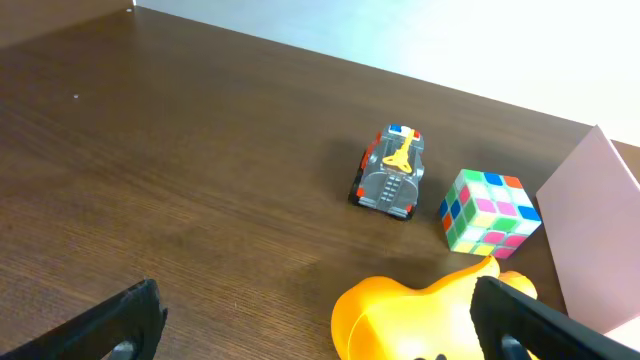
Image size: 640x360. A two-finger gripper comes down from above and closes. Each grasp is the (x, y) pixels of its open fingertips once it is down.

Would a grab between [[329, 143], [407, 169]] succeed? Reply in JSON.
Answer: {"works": false, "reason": "finger_hits_object"}

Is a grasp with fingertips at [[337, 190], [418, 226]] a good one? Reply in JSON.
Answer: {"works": false, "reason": "misses"}

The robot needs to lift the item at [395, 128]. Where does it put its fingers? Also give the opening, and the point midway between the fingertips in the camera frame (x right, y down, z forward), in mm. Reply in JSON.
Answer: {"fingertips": [[356, 156], [429, 183]], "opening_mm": 73, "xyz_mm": [67, -11, 310]}

